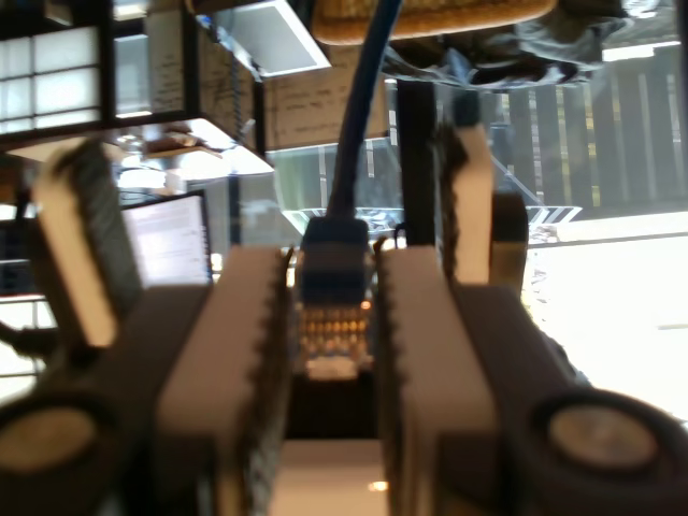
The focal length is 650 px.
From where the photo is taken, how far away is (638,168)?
11.577 ft

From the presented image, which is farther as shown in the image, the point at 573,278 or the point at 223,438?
the point at 573,278

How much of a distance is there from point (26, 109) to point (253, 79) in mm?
1020

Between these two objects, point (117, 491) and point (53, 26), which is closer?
point (117, 491)

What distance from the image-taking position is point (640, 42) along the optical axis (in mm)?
3651

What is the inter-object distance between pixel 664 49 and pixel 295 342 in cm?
407.9

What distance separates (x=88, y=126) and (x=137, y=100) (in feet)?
3.330

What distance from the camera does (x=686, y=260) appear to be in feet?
11.948

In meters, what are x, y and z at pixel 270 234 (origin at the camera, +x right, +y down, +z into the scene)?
(-0.287, -0.111, 2.638)

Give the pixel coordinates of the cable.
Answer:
(361, 108)

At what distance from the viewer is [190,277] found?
2.116m

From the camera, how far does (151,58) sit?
2633 mm

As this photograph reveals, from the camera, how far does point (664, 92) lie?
11.686ft

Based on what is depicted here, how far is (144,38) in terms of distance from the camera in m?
2.678

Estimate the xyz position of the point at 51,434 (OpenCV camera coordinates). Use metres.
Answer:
(-0.030, 0.018, 0.068)

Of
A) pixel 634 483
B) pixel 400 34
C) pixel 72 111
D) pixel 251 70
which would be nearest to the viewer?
pixel 634 483

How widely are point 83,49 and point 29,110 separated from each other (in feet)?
1.012

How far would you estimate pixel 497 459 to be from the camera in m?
0.070
